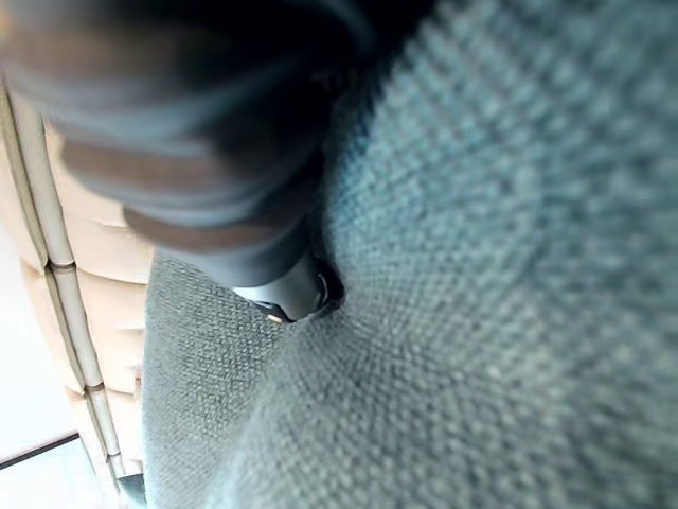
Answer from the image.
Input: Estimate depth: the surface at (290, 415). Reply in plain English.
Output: From where the picture was taken, the surface at (290, 415) is about 3.3 in away.
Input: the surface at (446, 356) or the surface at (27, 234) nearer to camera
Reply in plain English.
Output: In this photo, of the surface at (446, 356) and the surface at (27, 234), the one closer to the camera is the surface at (446, 356).
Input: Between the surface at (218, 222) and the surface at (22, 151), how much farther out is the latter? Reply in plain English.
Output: The front-to-back separation from the surface at (218, 222) back to the surface at (22, 151) is 25.2 in.
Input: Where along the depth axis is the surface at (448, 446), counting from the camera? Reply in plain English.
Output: From the lens, the surface at (448, 446) is about 2.3 in away.
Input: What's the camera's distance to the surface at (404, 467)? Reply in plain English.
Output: The image puts the surface at (404, 467) at a depth of 2.4 in.
